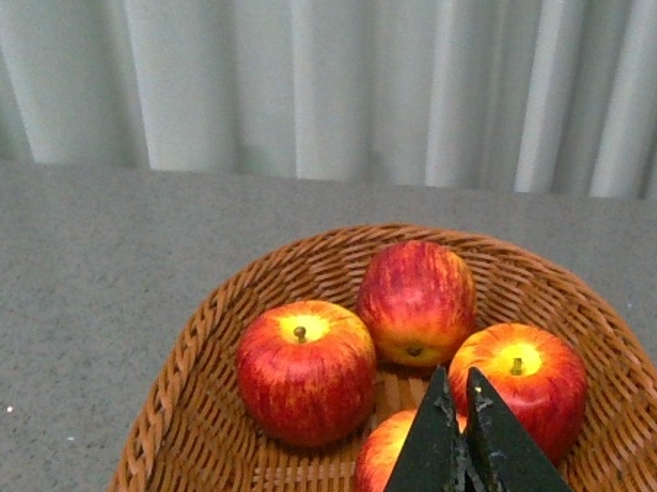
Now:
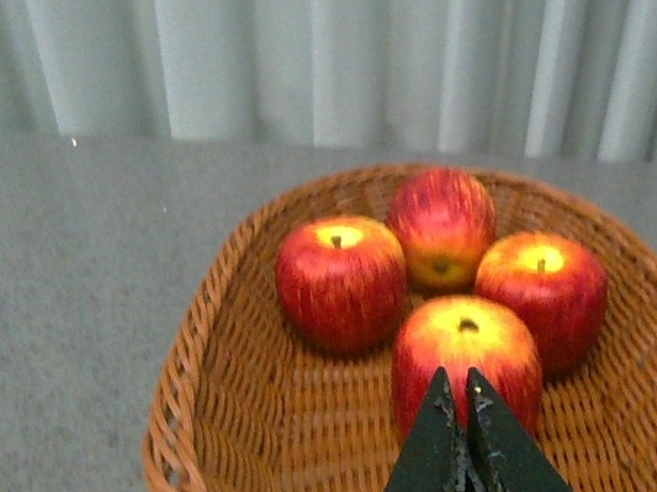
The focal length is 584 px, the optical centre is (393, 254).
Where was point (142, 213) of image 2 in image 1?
[111, 261]
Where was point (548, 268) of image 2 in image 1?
[524, 369]
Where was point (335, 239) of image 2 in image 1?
[299, 330]
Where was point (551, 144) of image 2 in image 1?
[542, 178]
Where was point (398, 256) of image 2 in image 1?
[365, 350]
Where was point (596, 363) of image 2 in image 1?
[575, 462]
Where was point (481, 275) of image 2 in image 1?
[453, 374]
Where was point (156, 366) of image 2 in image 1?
[110, 460]
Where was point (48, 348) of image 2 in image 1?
[0, 433]
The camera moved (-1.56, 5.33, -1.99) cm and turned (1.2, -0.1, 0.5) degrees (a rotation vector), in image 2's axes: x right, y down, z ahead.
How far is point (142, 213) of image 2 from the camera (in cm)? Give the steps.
In image 1: (111, 261)
Lens distortion: small
With the camera's turn undone = (111, 261) rotated by (-1.2, 0.1, -0.5) degrees = (112, 276)
Disparity in y = 276 - 213 = 63 px
Pixels from centre = 276 - 254 = 22 px
Depth = (focal length * move down - pixels from centre * move ahead) / disparity = (584 * 5.33 - 22 * (-1.99)) / 63 = (3112.72 - (-43.78)) / 63 = 3156.5 / 63 = 50.1 cm
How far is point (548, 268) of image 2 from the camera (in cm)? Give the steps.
In image 1: (524, 369)
Lens distortion: small
With the camera's turn undone = (524, 369) rotated by (-1.2, 0.1, -0.5) degrees = (527, 381)
Disparity in y = 381 - 268 = 113 px
Pixels from centre = 381 - 254 = 127 px
Depth = (focal length * move down - pixels from centre * move ahead) / disparity = (584 * 5.33 - 127 * (-1.99)) / 113 = (3112.72 - (-252.73)) / 113 = 3365.45 / 113 = 29.8 cm
